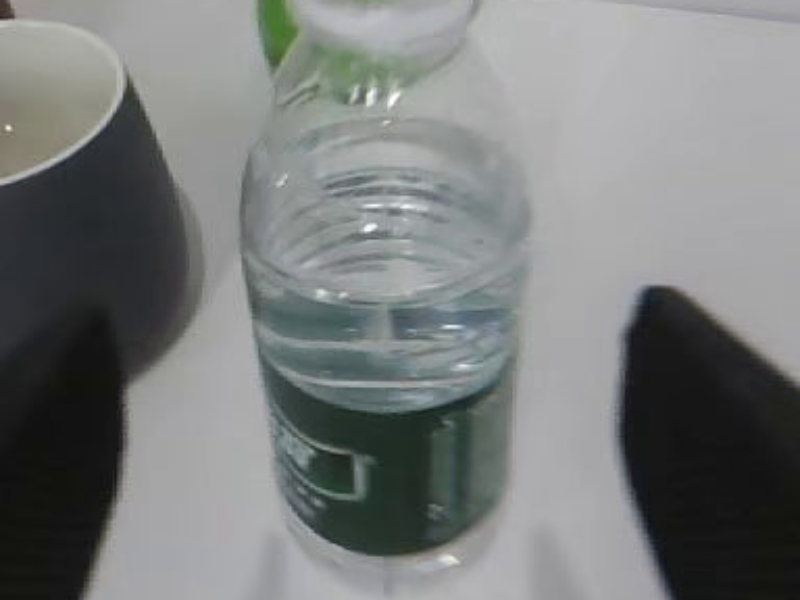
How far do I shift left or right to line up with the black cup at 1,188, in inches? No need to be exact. About 3 inches left, I think.
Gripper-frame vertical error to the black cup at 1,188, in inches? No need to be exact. Go 1 inch down.
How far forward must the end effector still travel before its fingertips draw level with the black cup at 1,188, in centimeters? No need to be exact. About 10 centimeters.
